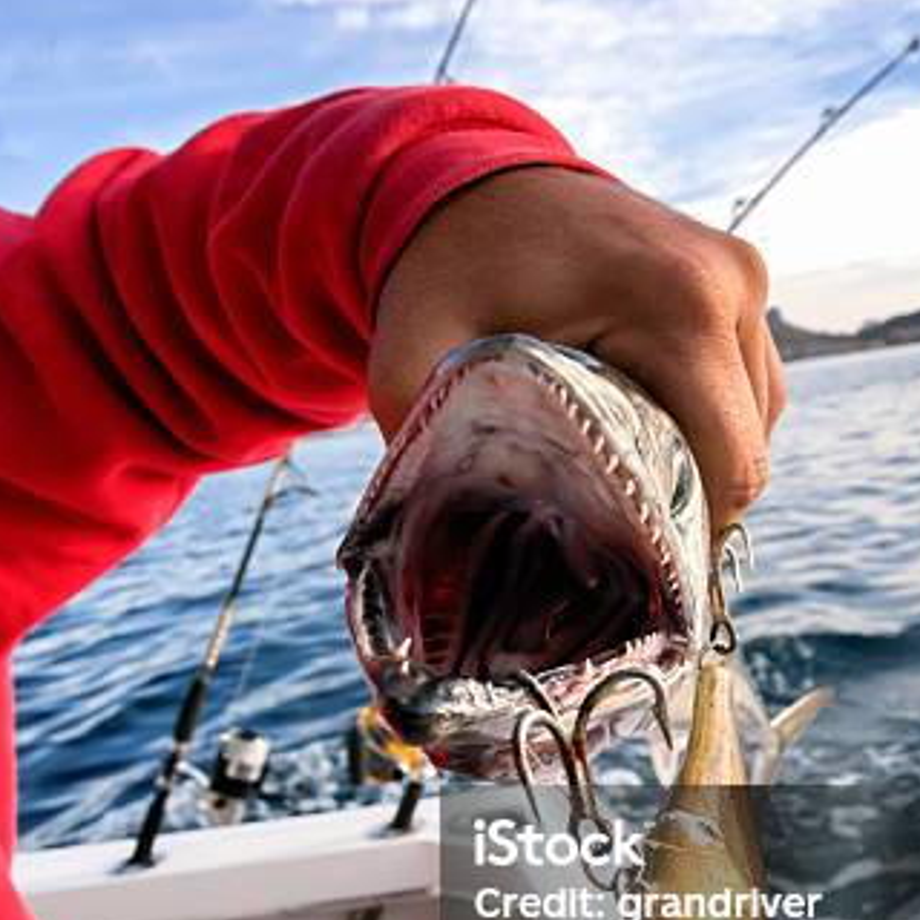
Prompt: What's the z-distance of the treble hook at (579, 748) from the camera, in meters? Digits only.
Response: 0.298

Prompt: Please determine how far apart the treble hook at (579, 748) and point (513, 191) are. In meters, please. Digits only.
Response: 0.136

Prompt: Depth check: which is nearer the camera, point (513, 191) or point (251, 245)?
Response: point (513, 191)

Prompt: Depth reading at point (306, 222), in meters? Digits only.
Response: 0.354

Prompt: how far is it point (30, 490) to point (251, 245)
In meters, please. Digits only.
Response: 0.130

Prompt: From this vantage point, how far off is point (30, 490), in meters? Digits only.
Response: 0.442

